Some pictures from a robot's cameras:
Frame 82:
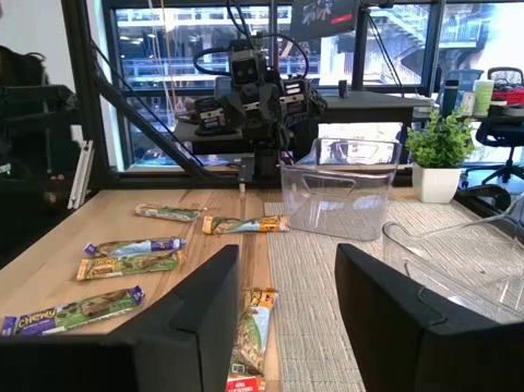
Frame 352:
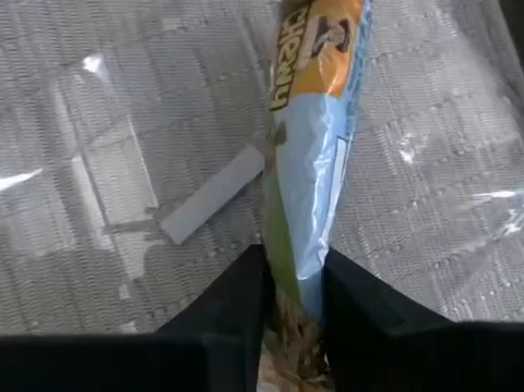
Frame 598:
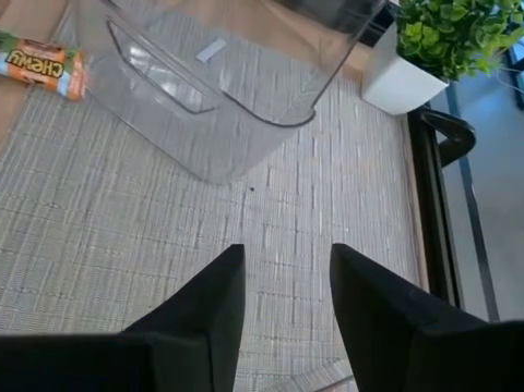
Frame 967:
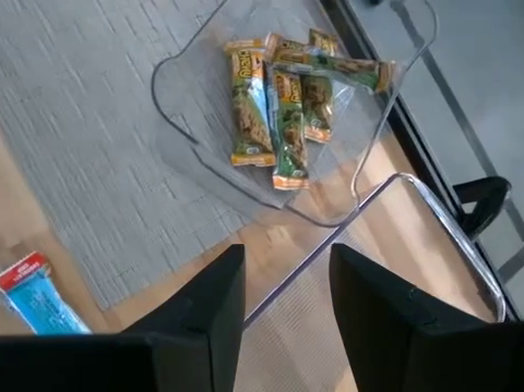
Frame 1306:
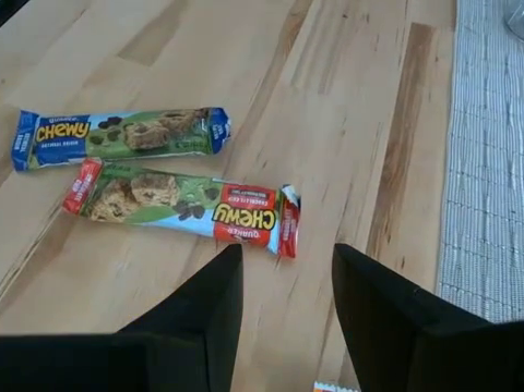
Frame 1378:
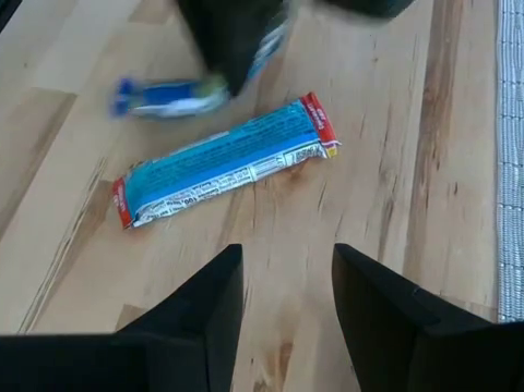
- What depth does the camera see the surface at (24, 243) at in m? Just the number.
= 0.200
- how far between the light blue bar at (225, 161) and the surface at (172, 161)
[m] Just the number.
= 0.029
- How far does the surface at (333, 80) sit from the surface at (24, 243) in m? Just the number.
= 0.211
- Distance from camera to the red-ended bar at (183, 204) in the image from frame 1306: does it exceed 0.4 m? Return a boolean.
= false
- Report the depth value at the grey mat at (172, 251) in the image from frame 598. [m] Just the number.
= 0.251
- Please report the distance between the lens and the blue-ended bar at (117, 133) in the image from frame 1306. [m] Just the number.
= 0.217
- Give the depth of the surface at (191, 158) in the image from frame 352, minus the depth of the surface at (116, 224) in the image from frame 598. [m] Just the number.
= -0.119
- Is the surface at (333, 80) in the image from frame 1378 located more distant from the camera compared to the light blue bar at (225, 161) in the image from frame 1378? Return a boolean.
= true
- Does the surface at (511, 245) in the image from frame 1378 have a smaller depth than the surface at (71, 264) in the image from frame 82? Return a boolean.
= true
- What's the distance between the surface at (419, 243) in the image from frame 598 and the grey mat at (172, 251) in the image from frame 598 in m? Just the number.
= 0.251
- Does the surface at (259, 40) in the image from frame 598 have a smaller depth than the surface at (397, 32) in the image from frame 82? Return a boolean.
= true
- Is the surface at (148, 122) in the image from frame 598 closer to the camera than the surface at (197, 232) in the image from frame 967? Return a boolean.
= true
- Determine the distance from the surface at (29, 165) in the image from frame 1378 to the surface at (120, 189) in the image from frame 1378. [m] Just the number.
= 0.079
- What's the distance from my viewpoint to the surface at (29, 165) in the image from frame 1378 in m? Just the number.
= 0.222
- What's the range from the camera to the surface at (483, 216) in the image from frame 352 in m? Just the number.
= 0.142
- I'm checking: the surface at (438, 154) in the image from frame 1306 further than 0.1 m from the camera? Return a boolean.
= true
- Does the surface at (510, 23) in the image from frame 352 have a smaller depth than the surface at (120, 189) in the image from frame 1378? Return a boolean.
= true
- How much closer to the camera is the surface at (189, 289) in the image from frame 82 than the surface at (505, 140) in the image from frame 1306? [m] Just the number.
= 0.181
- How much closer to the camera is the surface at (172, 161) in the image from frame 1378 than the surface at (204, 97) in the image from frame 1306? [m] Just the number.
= 0.069
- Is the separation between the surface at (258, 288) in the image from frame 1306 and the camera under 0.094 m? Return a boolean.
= false
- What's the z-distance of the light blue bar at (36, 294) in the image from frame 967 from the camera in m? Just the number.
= 0.245
